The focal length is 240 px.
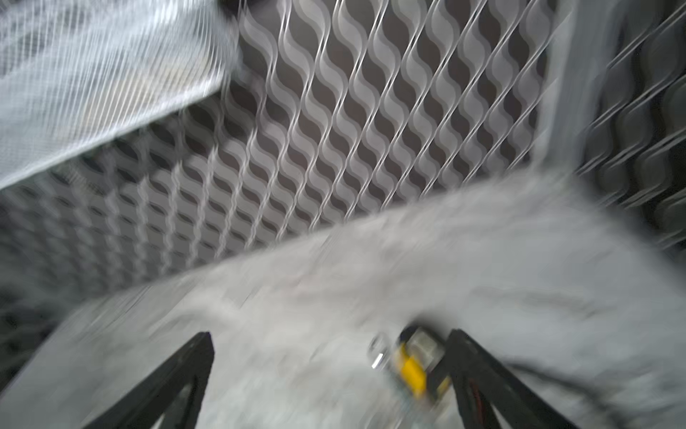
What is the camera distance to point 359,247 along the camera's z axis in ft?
1.446

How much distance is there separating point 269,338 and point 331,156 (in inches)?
12.22

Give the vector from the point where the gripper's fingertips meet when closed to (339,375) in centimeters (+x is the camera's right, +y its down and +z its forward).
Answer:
(0.8, 14.5, 20.8)

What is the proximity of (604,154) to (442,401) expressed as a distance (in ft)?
1.357

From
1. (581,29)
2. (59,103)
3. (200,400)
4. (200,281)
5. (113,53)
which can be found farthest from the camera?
(200,281)

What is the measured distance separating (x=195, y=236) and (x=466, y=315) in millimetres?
554

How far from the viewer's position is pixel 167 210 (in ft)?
1.683

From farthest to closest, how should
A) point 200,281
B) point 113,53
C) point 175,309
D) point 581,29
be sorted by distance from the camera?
point 200,281, point 175,309, point 581,29, point 113,53

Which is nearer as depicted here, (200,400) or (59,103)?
(200,400)

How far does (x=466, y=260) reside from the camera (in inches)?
13.85

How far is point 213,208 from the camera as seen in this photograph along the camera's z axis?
51.6 centimetres

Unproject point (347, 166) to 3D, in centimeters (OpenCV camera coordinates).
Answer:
(3.0, -8.0, 47.3)

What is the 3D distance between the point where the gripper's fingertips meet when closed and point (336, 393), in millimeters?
252

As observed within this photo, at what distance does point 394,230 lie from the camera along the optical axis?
443 mm

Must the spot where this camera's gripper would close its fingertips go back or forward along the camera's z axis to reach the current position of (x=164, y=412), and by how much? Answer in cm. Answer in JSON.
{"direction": "back", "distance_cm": 3.3}

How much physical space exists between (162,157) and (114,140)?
77mm

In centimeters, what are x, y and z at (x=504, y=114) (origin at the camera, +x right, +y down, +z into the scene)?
(30.4, -15.7, 42.1)

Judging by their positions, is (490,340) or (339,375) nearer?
(490,340)

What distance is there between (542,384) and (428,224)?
23.6 cm

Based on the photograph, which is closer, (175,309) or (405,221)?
(405,221)

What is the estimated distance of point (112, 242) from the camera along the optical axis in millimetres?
557

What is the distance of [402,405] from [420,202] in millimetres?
314

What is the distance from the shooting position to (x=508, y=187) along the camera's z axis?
42.3 centimetres

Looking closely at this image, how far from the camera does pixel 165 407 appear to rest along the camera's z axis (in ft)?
0.204

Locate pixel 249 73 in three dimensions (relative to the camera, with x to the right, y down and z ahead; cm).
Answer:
(-13.1, -20.0, 37.8)

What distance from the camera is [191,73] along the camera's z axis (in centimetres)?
24.8

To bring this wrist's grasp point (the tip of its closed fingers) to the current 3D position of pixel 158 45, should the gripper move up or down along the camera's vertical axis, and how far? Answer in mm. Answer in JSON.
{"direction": "up", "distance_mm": 202}
